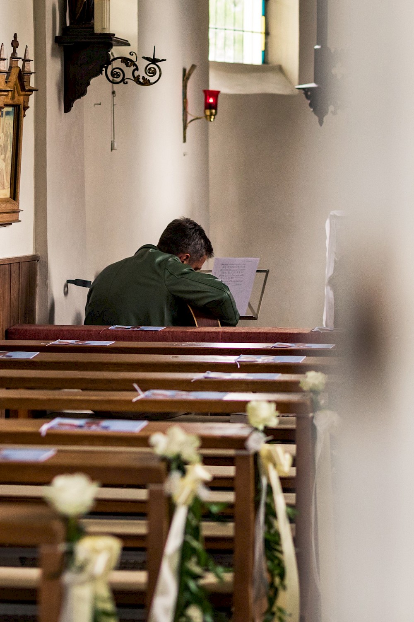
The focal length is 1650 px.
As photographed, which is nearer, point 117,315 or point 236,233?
point 117,315

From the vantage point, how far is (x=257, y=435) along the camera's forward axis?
10.6 feet

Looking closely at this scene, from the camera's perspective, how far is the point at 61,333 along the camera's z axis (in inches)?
289

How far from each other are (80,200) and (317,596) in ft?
18.1

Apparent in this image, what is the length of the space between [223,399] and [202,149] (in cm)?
1497

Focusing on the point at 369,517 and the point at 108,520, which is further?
the point at 108,520

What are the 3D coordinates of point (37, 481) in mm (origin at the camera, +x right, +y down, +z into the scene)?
(-292, 293, 2846)

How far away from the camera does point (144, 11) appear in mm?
13086

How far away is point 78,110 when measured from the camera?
9320 mm

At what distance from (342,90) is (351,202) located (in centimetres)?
14

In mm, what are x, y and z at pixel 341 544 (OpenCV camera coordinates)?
(192, 335, 2367)

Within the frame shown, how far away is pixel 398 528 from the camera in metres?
2.15

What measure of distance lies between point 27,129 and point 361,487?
6.06 meters

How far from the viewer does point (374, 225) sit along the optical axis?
2021mm

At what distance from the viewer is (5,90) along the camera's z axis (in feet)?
22.8

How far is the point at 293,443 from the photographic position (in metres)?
5.93

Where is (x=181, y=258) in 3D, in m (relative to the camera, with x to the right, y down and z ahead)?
(-0.14, -0.28, 8.90)

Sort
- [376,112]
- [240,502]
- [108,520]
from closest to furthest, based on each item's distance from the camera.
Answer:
[376,112] < [240,502] < [108,520]

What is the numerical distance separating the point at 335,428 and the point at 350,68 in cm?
192

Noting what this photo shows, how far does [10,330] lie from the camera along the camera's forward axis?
24.9 ft

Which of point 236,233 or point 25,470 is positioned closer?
point 25,470

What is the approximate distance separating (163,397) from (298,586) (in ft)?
2.68

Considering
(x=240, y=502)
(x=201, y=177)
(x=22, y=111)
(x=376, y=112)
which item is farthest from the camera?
(x=201, y=177)
